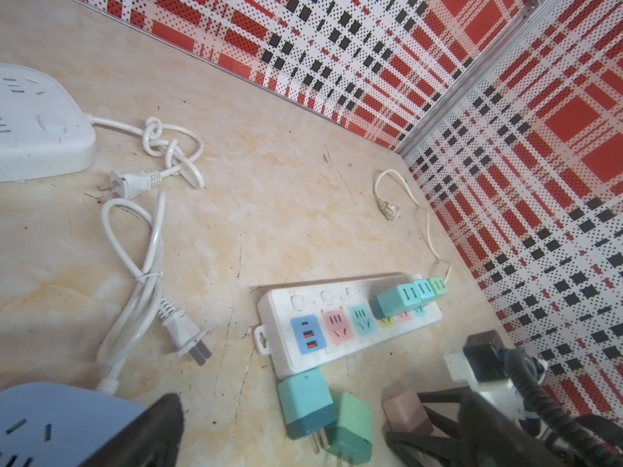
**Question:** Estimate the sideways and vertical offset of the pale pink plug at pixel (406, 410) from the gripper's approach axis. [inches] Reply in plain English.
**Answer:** The alignment correction needed for the pale pink plug at pixel (406, 410) in the gripper frame is 3.7 in right and 7.7 in down.

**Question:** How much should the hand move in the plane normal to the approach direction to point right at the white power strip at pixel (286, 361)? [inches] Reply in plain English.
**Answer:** The sideways and vertical offset from the gripper's axis to the white power strip at pixel (286, 361) is 1.1 in left and 4.4 in down.

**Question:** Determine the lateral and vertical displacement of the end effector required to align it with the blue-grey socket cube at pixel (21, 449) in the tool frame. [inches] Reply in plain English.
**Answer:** The sideways and vertical offset from the gripper's axis to the blue-grey socket cube at pixel (21, 449) is 5.8 in left and 2.3 in down.

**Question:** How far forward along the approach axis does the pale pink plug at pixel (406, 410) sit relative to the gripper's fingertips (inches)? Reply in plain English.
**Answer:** The axial distance from the jaws to the pale pink plug at pixel (406, 410) is 5.4 in.

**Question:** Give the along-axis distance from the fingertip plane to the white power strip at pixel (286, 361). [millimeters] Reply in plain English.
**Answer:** The forward offset of the white power strip at pixel (286, 361) from the gripper's fingertips along the gripper's axis is 122 mm.

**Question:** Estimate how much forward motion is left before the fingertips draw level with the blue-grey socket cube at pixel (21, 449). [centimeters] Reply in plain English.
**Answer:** Measured along the approach axis, the fingertips are short of the blue-grey socket cube at pixel (21, 449) by 2.0 cm.

